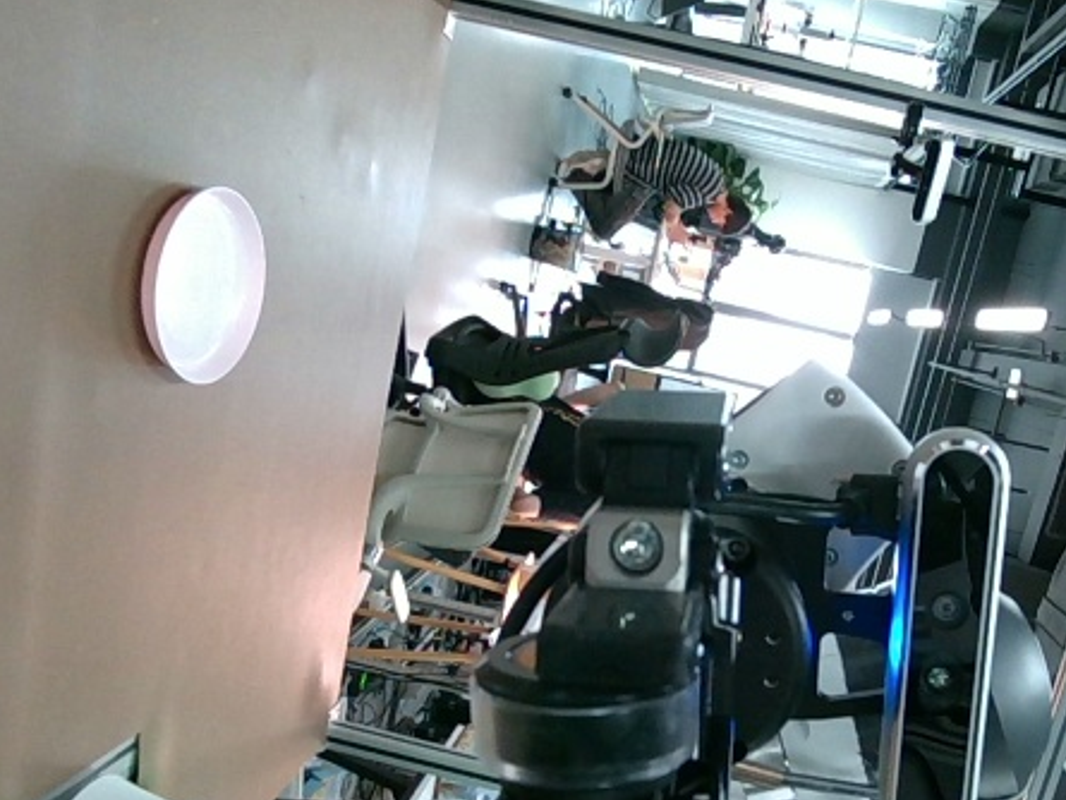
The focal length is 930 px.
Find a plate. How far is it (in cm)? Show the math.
Pixel: (204, 262)
Opposite edges: (203, 190), (203, 382)
Apparent size = 382 − 190 = 192 px
Real size ≈ 18.3 cm
Distance from the camera = focal length × real size ÷ apparent size = 930 × 18.3 ÷ 192 = 88.6 cm
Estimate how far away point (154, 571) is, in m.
0.924
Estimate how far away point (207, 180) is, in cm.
86.1
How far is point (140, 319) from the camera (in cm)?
80.6
